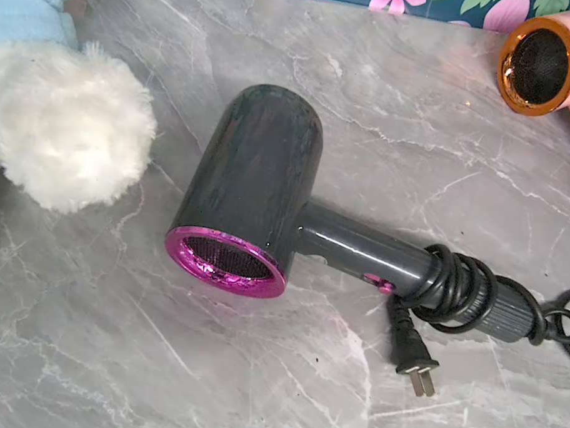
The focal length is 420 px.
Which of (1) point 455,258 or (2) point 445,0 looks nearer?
(1) point 455,258

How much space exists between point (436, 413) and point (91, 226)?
0.258 m

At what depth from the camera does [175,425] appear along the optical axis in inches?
9.51

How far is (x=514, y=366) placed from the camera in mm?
291

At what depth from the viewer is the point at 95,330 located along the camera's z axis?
25.8 centimetres

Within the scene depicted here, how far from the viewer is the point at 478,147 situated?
0.375 metres

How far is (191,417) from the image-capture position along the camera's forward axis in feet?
0.803

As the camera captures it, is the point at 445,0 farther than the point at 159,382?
Yes

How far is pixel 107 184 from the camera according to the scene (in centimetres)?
19.6

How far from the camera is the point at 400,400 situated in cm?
26.9

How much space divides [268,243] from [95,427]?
0.459ft

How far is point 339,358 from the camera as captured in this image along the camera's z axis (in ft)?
0.901

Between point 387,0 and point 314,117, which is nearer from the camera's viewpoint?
point 314,117

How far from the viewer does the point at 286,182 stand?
0.251 meters

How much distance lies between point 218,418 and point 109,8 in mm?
333

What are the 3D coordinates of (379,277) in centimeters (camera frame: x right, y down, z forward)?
(6.1, 3.9, 27.0)

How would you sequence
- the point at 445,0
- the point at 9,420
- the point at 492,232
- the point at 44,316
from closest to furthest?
the point at 9,420
the point at 44,316
the point at 492,232
the point at 445,0

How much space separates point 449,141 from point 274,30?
186 millimetres

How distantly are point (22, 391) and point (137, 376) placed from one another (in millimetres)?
63

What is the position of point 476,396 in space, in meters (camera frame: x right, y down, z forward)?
(0.129, 0.116, 0.278)

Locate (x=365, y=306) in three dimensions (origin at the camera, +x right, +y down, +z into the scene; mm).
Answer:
(56, 62, 294)

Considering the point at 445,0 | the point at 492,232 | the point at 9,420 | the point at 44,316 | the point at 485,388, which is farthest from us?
the point at 445,0

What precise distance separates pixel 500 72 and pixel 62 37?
367 millimetres
